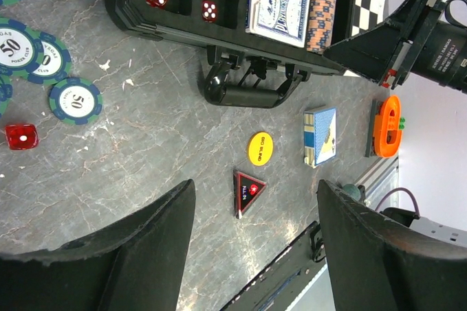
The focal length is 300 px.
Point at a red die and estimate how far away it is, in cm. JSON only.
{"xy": [20, 132], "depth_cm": 22.1}
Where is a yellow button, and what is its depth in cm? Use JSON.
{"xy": [260, 149], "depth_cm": 41.9}
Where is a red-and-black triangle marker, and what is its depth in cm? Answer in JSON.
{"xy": [250, 187], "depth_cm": 41.1}
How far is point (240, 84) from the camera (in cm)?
35.5
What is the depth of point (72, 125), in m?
0.25
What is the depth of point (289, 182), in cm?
48.4
